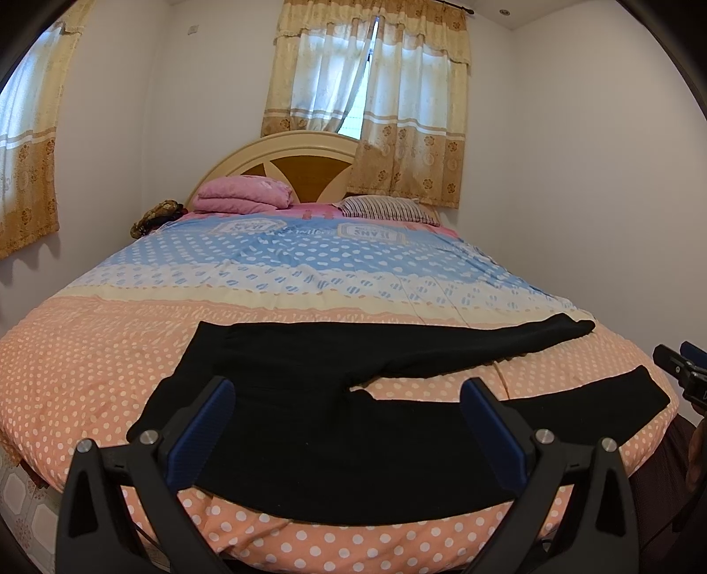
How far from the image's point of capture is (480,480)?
0.207 m

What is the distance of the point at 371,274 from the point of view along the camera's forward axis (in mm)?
720

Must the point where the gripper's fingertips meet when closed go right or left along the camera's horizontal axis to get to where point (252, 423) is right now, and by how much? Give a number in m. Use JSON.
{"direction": "left", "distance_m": 0.095}

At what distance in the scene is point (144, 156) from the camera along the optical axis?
1.556 m

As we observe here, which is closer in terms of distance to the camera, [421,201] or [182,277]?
[182,277]

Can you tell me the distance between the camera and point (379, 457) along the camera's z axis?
0.233m

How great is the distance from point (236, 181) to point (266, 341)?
1404 mm

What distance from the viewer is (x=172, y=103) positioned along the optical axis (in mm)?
1392

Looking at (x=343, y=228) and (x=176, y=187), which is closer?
(x=343, y=228)

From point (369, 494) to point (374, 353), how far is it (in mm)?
224

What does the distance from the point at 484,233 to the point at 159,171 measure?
2806 millimetres

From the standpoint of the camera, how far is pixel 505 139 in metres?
1.684

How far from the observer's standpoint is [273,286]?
0.611 meters

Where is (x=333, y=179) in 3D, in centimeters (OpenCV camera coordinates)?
(-7.7, -87.4, 179.1)

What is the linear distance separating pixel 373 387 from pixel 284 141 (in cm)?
186.5

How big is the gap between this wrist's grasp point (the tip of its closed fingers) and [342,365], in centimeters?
22.5

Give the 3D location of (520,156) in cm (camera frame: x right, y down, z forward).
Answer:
(141.8, -116.9, 160.3)

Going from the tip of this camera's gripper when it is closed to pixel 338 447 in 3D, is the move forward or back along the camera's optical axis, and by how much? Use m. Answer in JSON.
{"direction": "forward", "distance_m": 0.109}

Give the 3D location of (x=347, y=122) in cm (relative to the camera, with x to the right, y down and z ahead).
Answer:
(2.1, -130.1, 165.5)

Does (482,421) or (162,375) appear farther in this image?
(162,375)

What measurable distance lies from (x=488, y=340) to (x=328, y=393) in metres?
0.329

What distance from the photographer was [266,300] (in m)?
0.552

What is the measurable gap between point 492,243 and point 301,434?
2383mm

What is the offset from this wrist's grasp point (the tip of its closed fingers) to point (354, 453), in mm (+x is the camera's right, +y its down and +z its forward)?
(9, 114, 104)

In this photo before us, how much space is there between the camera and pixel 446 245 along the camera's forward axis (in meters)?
1.168

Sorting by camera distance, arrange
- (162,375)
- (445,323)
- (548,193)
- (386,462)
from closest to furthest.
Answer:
(386,462) < (162,375) < (445,323) < (548,193)

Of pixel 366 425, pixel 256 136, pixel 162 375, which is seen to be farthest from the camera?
pixel 256 136
